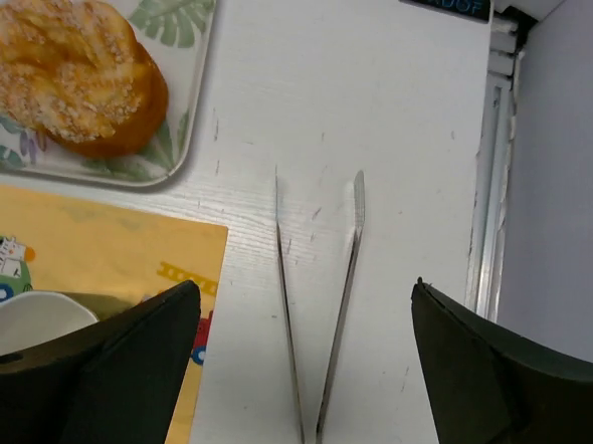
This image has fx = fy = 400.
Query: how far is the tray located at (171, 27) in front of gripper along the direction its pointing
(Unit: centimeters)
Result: About 32.5 centimeters.
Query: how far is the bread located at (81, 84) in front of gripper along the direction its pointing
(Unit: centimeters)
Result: About 19.5 centimeters.
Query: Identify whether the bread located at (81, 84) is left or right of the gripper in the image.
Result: I'd say left.
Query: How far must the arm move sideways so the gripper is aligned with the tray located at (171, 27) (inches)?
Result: I'd say 5.6 inches to the left.
